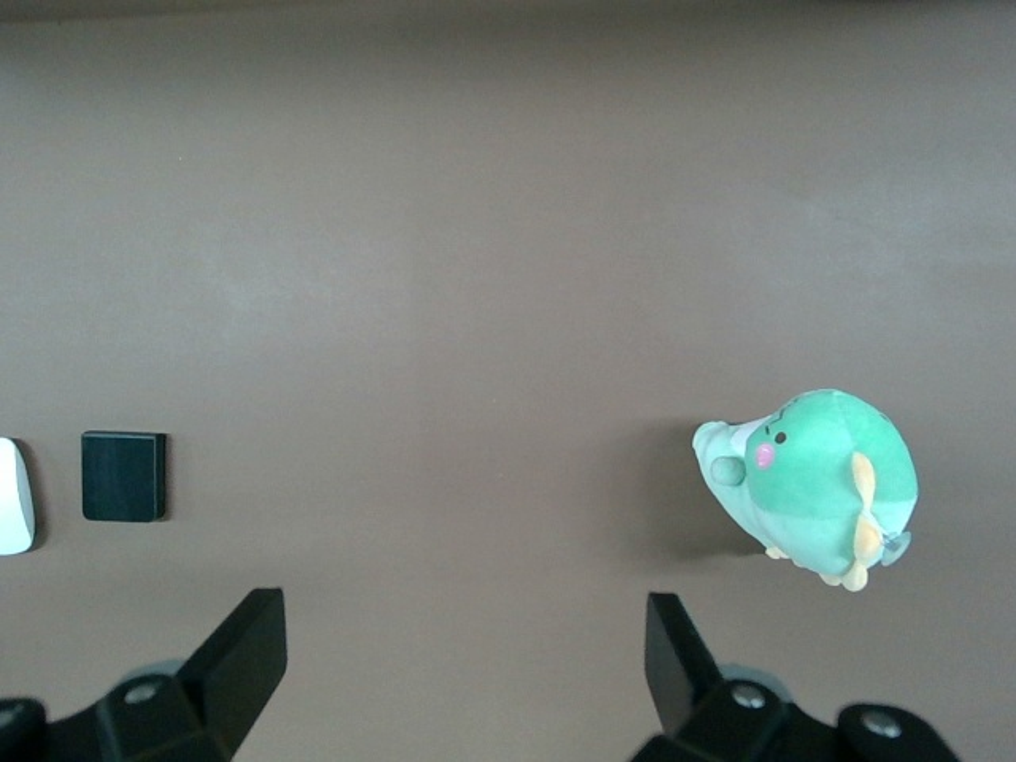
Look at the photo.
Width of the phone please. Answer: 79 millimeters
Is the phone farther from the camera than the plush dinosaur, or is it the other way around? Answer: the phone
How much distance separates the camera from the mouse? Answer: 570 millimeters
